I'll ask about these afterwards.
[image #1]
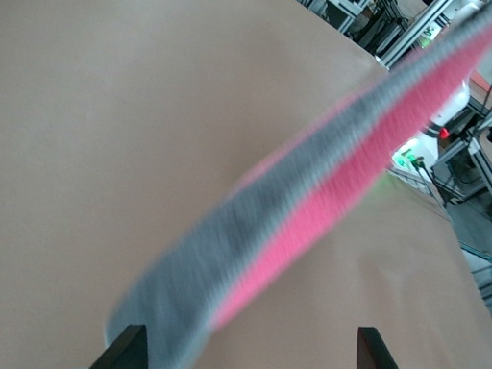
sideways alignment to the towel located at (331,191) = 1.6 inches to the right
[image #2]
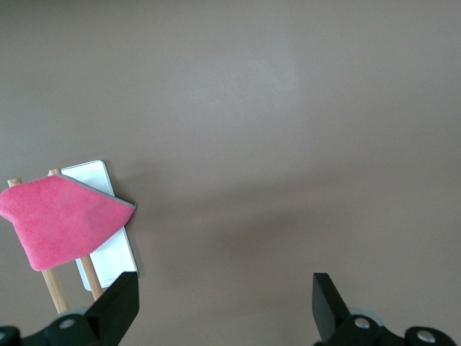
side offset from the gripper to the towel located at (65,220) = 10.4 inches to the left
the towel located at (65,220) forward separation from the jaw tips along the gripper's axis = 10.9 inches
